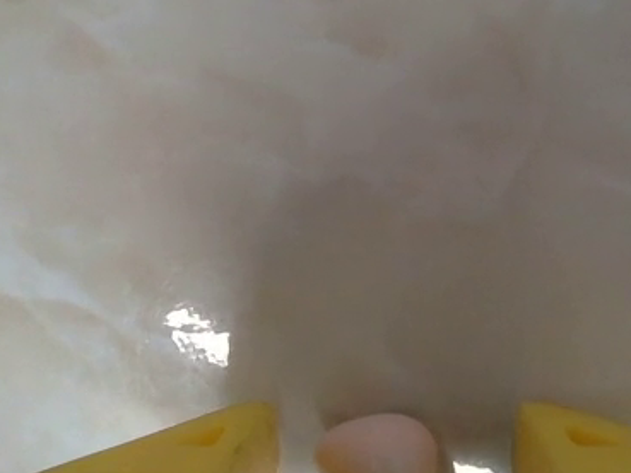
the point at (587, 217) range from camera - 84 millimetres
range to the point at (142, 149) - 96 millimetres
depth to the point at (281, 82) - 89 millimetres
the single pinkish earbud located at (378, 465) → the point at (142, 149) length - 53 millimetres
camera-to-single pinkish earbud located at (378, 465) distance - 89 millimetres
the point at (418, 19) range from camera - 83 millimetres
real distance the point at (418, 19) to the point at (587, 217) - 34 millimetres
range the point at (276, 245) to the point at (231, 393) - 24 millimetres
